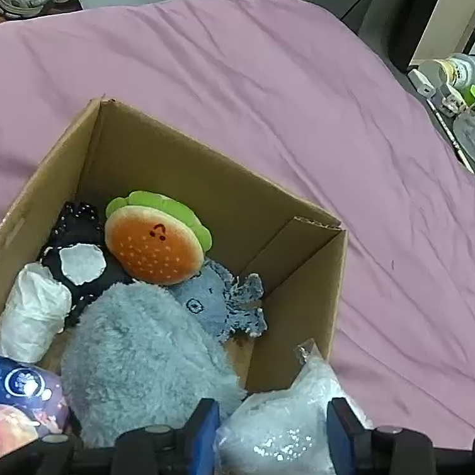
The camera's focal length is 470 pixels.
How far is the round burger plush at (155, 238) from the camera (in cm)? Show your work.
True size ≈ 5.8 cm
Edge pixels: (106, 222), (204, 255)
Apparent size = √((204 - 106)² + (255 - 222)²) = 103 px
Depth = focal length × true size / apparent size = 470 × 5.8 / 103 = 26.5 cm
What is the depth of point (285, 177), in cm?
38.8
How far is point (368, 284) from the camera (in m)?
0.392
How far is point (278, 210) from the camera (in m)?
0.256
